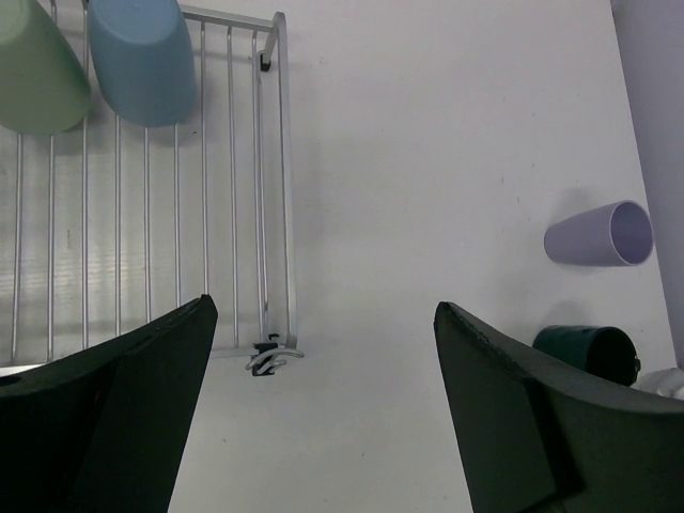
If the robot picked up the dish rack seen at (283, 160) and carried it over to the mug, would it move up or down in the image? Down
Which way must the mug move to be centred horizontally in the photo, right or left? Left
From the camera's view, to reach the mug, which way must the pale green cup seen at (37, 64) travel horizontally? Right
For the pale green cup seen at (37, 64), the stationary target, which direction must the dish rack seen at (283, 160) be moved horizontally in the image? Left
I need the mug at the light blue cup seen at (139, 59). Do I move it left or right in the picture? Left
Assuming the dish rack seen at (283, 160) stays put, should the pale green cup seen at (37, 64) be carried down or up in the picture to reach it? Down
